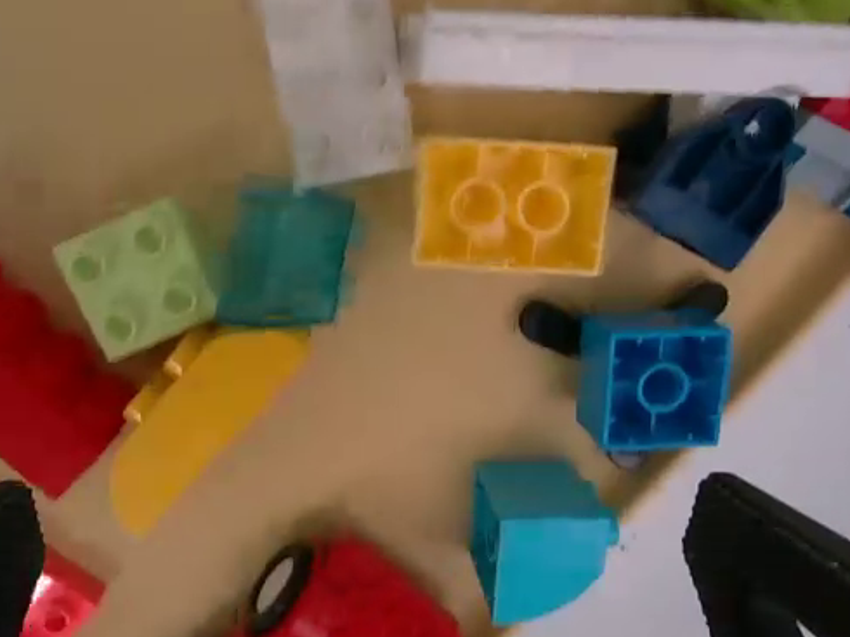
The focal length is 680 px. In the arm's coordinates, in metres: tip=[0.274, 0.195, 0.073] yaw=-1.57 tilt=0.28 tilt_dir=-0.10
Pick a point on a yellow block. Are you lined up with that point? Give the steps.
Yellow block: pixel (514, 207)
Where the gripper would land: (355, 326)
Gap right in the picture ≈ 0.039 m
Gap up in the picture ≈ 0.037 m
Picture right, in the arm's axes = (cos(yaw), sin(yaw)) = (cos(-1.57), sin(-1.57)) = (0.001, -1.000)
Picture up, in the arm's axes = (-sin(yaw), cos(yaw)) = (1.000, 0.001)
Move = gap right × picture right + gap up × picture up = 0.039 × (0.001, -1.000) + 0.037 × (1.000, 0.001) = (0.037, -0.039) m
Target = tip + move = (0.274, 0.195) + (0.037, -0.039) = (0.311, 0.156) m
Distance to move = √(0.037² + (-0.039)²) = 0.054 m
Lined up (within 0.02 m)? 0.054 ≥ 0.02, so no
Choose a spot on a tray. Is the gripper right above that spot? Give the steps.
Tray: pixel (401, 387)
Where the gripper would land: (355, 326)
Gap right in the picture ≈ 0.014 m
Gap up in the picture ≈ -0.019 m
Picture right, in the arm's axes = (cos(yaw), sin(yaw)) = (cos(-1.57), sin(-1.57)) = (0.001, -1.000)
Picture up, in the arm's axes = (-sin(yaw), cos(yaw)) = (1.000, 0.001)
Move = gap right × picture right + gap up × picture up = 0.014 × (0.001, -1.000) + (-0.019) × (1.000, 0.001) = (-0.019, -0.014) m
Target = tip + move = (0.274, 0.195) + (-0.019, -0.014) = (0.255, 0.181) m
Distance to move = √((-0.019)² + (-0.014)²) = 0.024 m
Lined up (within 0.02 m)? 0.024 ≥ 0.02, so no
